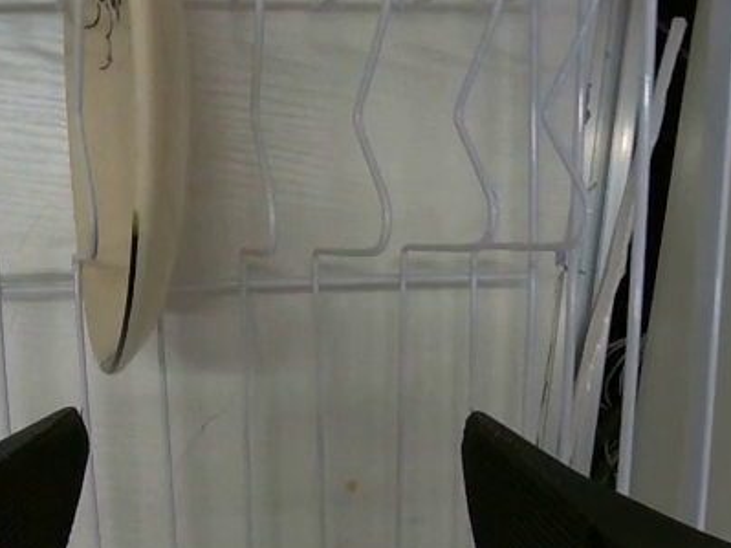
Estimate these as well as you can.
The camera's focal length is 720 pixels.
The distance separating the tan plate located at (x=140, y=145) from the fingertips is 7 centimeters.
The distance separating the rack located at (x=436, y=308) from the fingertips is 17 centimeters.
